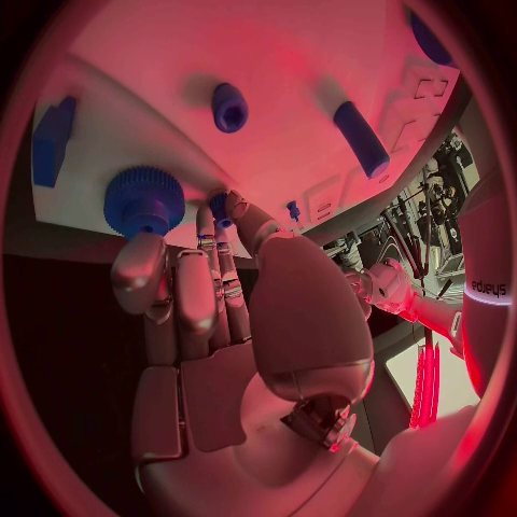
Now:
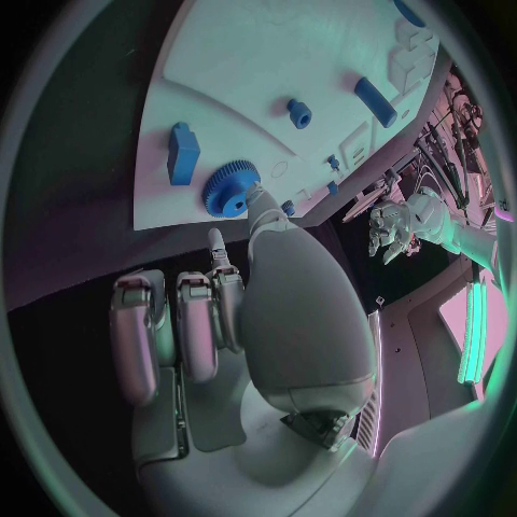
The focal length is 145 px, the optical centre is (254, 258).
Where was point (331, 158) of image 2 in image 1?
[291, 205]
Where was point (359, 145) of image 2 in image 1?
[326, 199]
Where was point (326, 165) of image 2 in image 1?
[285, 211]
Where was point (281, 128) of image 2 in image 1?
[207, 131]
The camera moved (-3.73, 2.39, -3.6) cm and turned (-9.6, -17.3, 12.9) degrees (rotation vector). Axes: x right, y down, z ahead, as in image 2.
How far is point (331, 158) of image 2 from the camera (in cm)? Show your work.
In image 1: (291, 205)
Lens distortion: too large to triangulate
Estimated depth ≈ 18.1 cm
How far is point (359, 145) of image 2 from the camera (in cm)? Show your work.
In image 1: (326, 199)
Lens distortion: too large to triangulate
Estimated depth ≈ 16.9 cm
